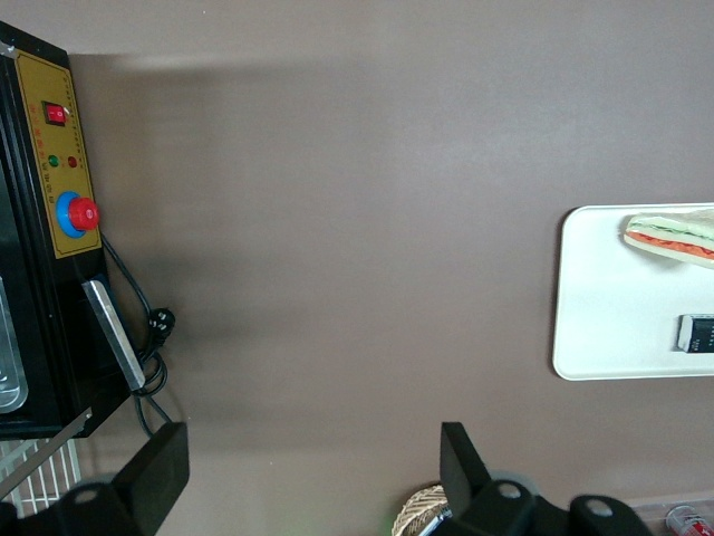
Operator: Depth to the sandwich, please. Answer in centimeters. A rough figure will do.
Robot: 51 cm or so.
